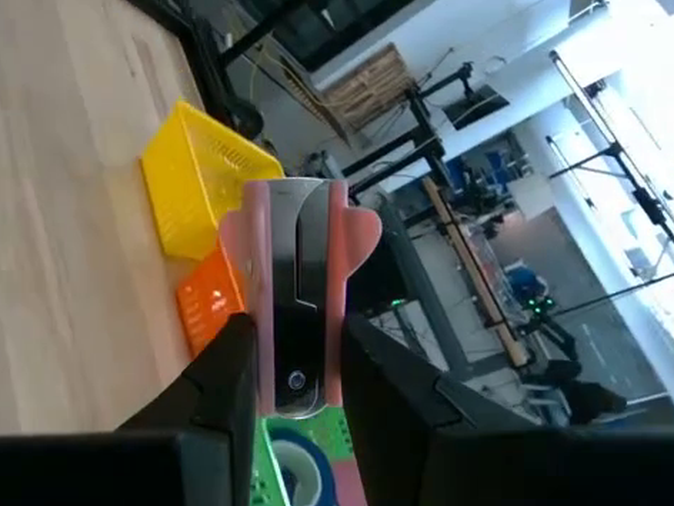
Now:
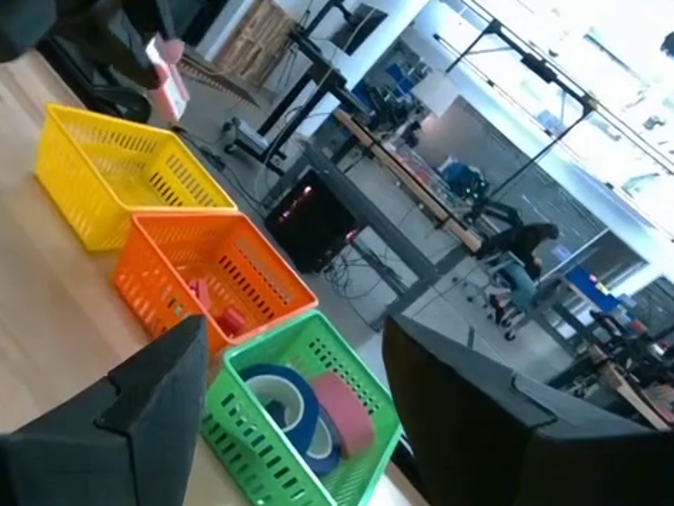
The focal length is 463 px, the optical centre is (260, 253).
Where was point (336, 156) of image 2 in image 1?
[409, 221]
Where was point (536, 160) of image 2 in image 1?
[613, 298]
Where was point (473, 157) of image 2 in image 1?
[545, 270]
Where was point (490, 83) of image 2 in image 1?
[589, 203]
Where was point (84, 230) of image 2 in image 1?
[167, 233]
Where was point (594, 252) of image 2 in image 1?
[642, 412]
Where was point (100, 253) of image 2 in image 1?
[175, 258]
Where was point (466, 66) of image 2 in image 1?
[570, 178]
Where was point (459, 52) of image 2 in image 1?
[568, 162]
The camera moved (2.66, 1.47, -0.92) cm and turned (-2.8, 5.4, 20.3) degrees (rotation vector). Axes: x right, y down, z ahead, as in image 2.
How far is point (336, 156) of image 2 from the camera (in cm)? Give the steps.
Match in image 1: (409, 221)
Lens distortion: small
Corrected for the turn = (409, 221) rotated by (2.8, -5.4, -20.3) degrees = (340, 158)
Disparity in x = 340 − 336 = 4 px, too small to triangulate
Depth by eye ≈ 315.5 cm
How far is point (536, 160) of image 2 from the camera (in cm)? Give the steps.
Match in image 1: (613, 298)
Lens distortion: small
Corrected for the turn = (613, 298) rotated by (2.8, -5.4, -20.3) degrees = (540, 163)
Disparity in x = 540 − 536 = 4 px, too small to triangulate
Depth by eye ≈ 328.4 cm
